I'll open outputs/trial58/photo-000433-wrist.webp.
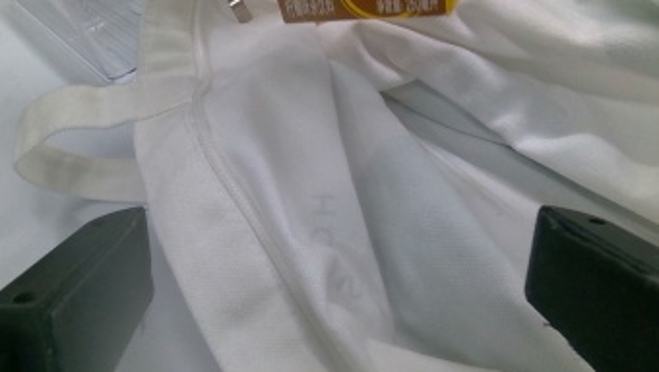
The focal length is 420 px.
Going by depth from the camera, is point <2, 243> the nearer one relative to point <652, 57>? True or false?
false
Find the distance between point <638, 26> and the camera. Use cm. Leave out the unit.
15.2
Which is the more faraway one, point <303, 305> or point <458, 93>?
point <458, 93>
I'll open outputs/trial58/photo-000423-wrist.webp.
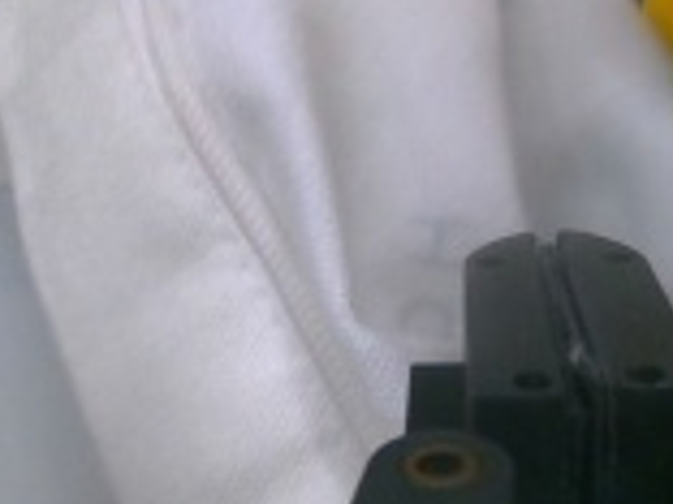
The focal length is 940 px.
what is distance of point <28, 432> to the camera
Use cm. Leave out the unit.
17.0
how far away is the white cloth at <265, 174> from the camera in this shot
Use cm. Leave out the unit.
16.4
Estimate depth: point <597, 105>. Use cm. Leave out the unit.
14.2
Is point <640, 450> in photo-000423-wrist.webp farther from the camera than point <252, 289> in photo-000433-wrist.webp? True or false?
false
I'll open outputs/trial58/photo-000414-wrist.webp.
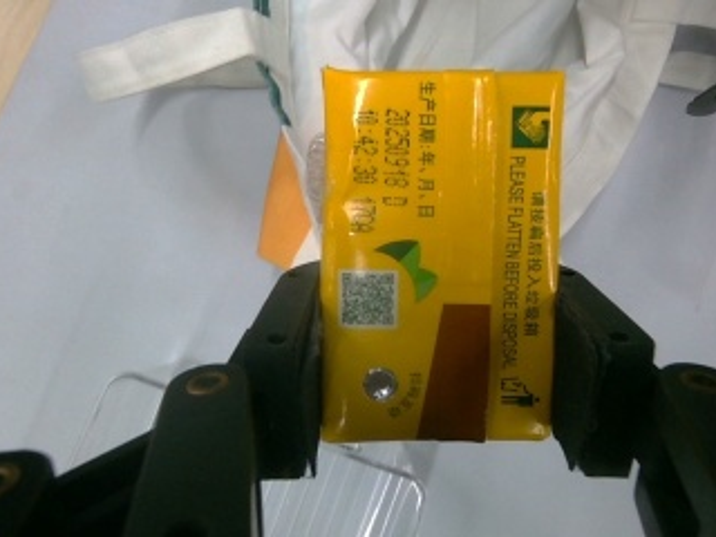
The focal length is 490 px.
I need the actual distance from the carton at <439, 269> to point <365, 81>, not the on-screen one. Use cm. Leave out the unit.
3.4
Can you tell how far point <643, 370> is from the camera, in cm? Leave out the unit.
7.0
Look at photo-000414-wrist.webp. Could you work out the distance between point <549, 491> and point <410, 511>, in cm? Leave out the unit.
9.1
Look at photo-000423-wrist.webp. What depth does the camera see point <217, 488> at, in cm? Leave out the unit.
12.2
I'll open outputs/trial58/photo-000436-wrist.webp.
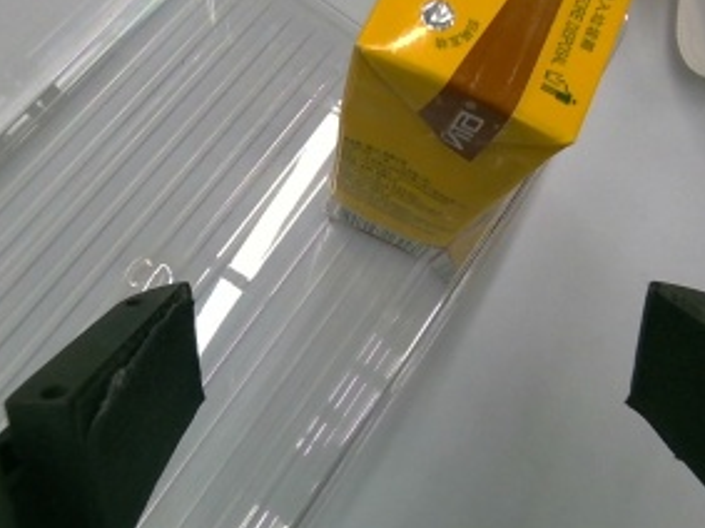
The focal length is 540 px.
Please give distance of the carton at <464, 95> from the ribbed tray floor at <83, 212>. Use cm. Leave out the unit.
14.7
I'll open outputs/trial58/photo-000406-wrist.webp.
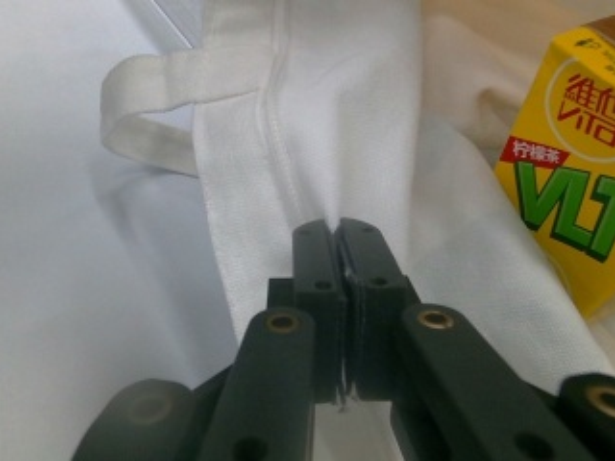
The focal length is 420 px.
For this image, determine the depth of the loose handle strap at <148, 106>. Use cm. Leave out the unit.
18.8
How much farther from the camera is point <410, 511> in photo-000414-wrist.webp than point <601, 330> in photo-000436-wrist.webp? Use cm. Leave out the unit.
9.1
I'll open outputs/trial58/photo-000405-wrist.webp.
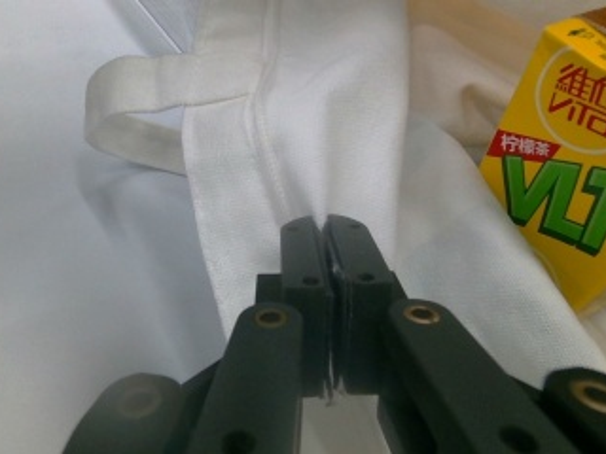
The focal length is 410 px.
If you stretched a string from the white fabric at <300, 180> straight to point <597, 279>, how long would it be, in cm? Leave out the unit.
11.0
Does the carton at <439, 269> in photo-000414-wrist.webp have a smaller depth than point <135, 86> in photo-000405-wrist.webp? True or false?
true
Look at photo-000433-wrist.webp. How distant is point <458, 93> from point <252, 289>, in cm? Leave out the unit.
13.8
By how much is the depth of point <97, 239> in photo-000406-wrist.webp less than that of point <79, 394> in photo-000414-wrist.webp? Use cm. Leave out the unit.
10.2
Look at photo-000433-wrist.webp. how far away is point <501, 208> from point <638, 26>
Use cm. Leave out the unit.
8.0
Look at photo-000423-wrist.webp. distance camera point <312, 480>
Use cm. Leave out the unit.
11.7
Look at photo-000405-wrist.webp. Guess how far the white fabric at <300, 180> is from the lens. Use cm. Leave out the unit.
14.3
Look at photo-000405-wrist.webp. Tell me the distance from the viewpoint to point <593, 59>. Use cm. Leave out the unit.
13.2
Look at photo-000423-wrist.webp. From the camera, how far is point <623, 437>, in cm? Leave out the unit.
7.5
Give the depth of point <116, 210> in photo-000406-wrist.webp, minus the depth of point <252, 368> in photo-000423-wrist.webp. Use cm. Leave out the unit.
7.7
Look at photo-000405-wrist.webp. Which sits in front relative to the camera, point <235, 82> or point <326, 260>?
point <326, 260>
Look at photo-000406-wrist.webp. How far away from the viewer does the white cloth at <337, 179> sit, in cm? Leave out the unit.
13.9
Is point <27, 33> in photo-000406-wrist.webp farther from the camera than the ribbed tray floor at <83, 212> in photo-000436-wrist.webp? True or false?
true
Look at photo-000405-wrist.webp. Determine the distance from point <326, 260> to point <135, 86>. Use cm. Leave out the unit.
14.5
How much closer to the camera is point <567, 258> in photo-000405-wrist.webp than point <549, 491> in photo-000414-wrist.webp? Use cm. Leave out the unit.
14.8
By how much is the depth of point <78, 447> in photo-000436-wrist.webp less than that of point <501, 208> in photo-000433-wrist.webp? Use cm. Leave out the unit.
12.5
